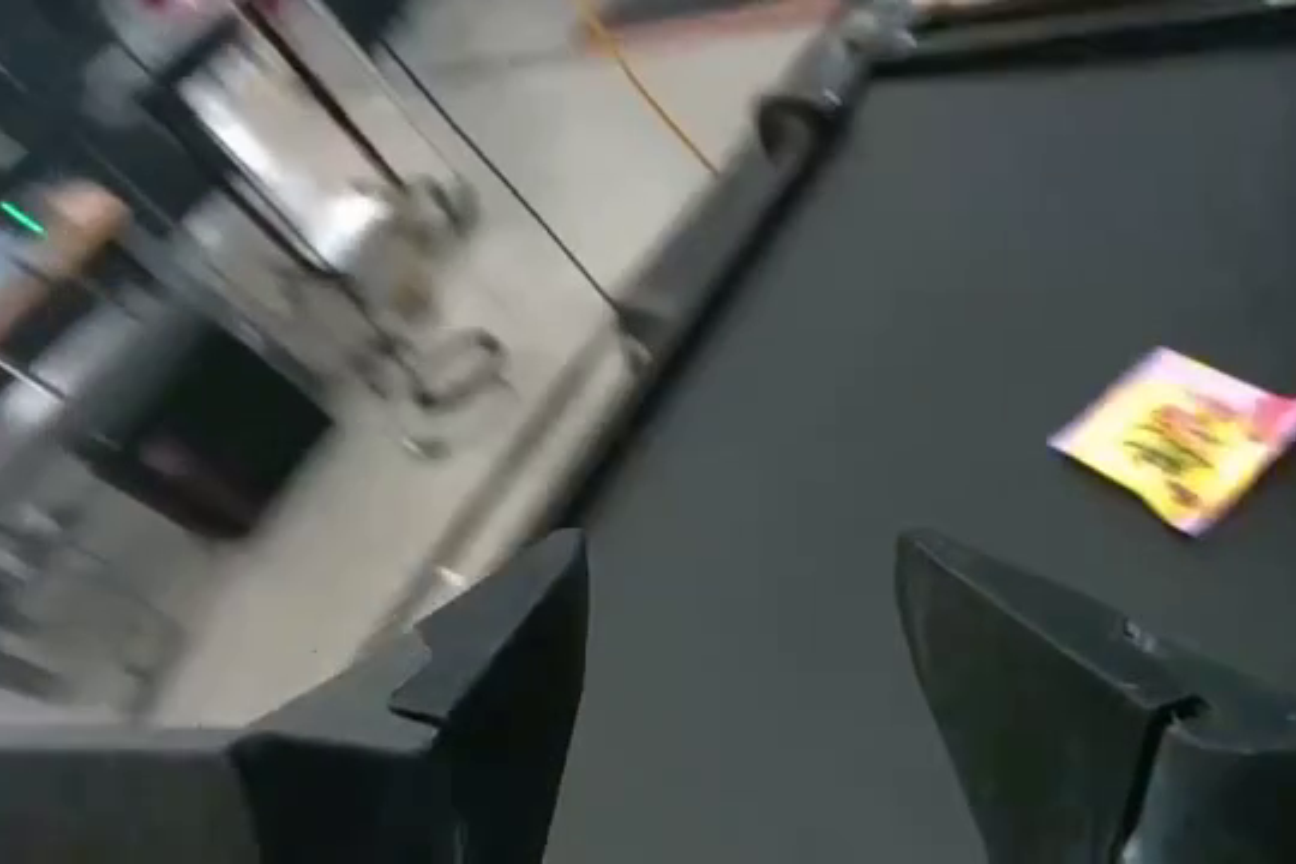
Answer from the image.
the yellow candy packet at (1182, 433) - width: 3 inches
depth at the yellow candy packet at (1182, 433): 15 inches
